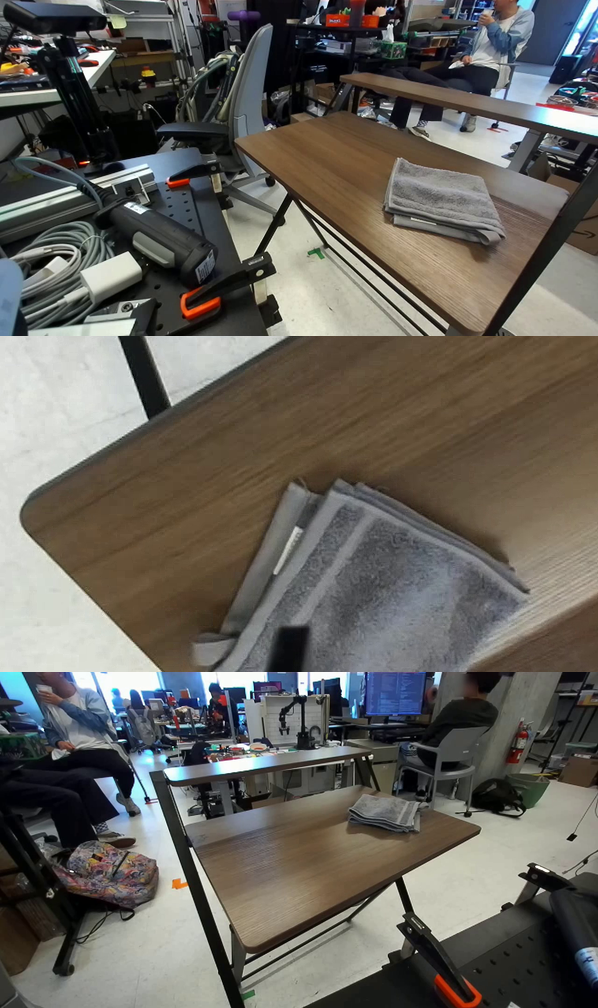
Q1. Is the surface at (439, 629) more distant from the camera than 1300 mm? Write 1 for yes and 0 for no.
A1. 0

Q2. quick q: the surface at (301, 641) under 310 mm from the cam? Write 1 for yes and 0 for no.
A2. 1

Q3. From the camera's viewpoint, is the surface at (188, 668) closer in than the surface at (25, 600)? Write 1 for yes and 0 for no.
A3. 1

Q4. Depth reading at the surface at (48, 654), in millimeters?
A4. Approx. 1385 mm.

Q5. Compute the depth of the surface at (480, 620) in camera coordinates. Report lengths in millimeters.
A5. Approx. 520 mm.

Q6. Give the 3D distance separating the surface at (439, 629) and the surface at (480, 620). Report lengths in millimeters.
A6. Approx. 31 mm.

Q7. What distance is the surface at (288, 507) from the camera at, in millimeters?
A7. Approx. 486 mm.

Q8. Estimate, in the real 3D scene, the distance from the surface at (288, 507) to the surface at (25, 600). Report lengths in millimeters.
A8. Approx. 977 mm.

